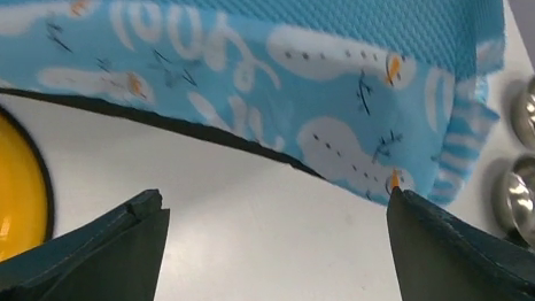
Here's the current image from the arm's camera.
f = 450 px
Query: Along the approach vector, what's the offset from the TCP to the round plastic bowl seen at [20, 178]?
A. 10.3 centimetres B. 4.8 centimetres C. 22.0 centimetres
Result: A
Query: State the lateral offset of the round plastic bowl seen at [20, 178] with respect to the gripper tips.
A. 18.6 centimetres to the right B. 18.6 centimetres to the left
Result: B
